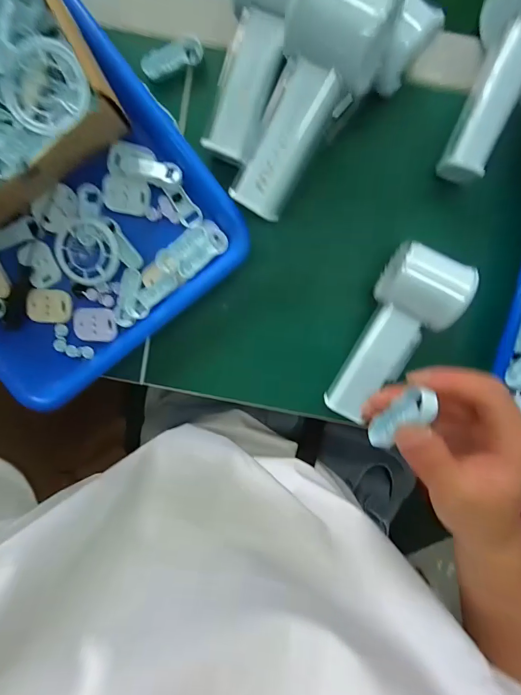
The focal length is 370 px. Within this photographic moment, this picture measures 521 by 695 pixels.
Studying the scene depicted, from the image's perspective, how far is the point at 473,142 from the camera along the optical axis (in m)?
0.279

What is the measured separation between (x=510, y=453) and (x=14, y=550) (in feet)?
0.824

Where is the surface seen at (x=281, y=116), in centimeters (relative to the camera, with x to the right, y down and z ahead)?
(1.5, -16.0, 25.8)

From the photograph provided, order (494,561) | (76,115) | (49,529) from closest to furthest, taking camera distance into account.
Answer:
(49,529) → (494,561) → (76,115)

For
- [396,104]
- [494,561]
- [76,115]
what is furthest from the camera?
[396,104]

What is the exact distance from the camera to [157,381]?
1.171 feet

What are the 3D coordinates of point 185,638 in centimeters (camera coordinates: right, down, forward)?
(-3.8, 14.6, 18.6)

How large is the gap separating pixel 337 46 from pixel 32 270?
0.966 feet

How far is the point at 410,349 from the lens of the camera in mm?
304

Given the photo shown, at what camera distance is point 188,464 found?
1.027ft

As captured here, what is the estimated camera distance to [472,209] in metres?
0.339

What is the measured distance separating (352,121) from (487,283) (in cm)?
18.9

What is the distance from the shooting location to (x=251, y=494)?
32.0 centimetres

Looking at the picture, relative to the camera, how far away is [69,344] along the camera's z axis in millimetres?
344

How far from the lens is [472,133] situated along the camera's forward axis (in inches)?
10.99

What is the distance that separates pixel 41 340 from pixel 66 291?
5.1 cm

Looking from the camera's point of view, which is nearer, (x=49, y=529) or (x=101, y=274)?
(x=49, y=529)

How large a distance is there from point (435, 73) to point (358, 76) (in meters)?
0.194

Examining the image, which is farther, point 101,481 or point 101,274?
point 101,274

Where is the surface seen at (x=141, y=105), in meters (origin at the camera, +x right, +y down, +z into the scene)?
(-0.095, -0.193, 0.297)

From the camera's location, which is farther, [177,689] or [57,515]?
[57,515]

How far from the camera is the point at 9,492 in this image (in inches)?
8.92

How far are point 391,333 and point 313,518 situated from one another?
6.70 inches
